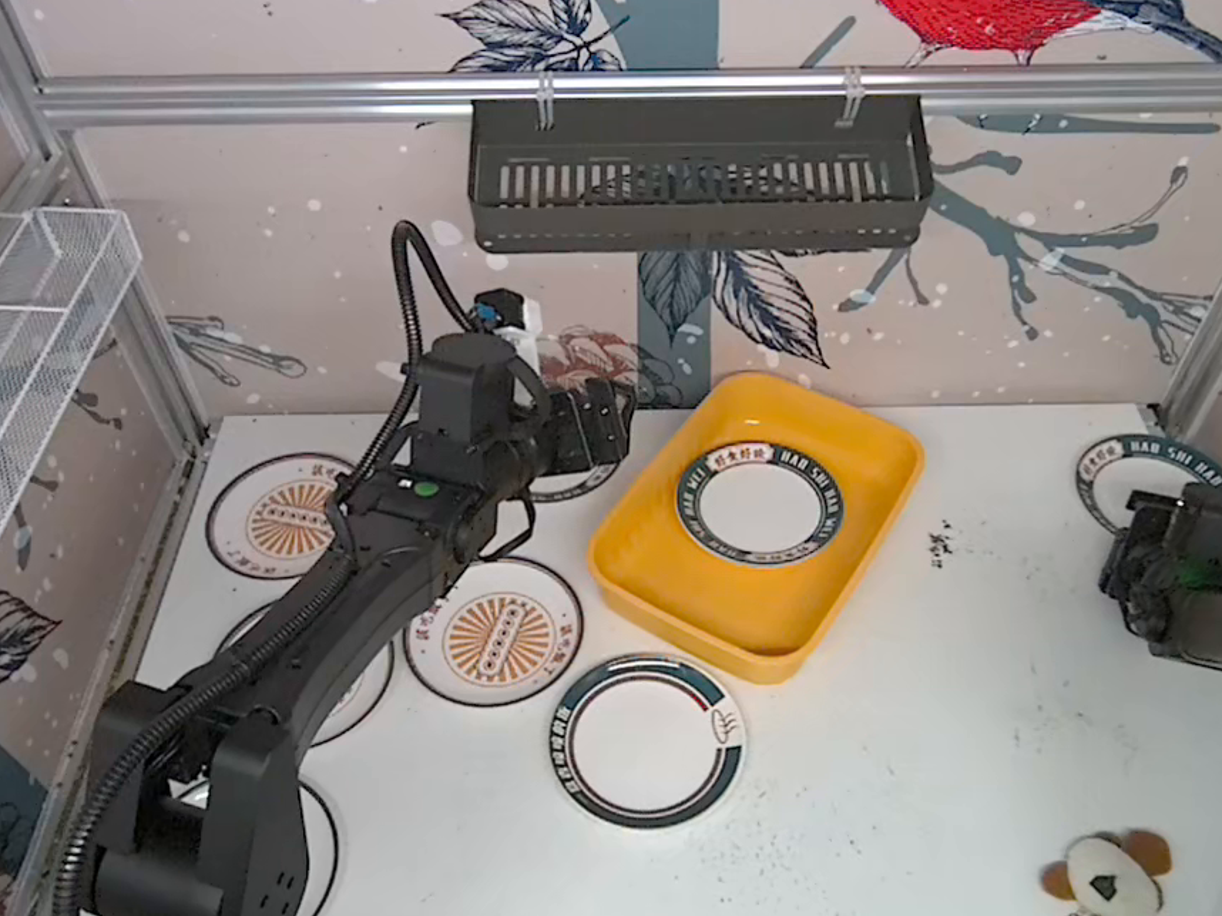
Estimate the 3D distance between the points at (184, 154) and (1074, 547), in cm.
99.2
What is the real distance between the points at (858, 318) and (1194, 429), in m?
0.444
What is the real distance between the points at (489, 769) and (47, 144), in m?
0.706
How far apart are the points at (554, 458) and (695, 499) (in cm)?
35.9
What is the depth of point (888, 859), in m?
0.885
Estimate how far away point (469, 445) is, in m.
0.678
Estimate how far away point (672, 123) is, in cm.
94.3
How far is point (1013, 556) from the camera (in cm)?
110.4
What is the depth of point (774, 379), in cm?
120.7
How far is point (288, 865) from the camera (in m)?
0.507
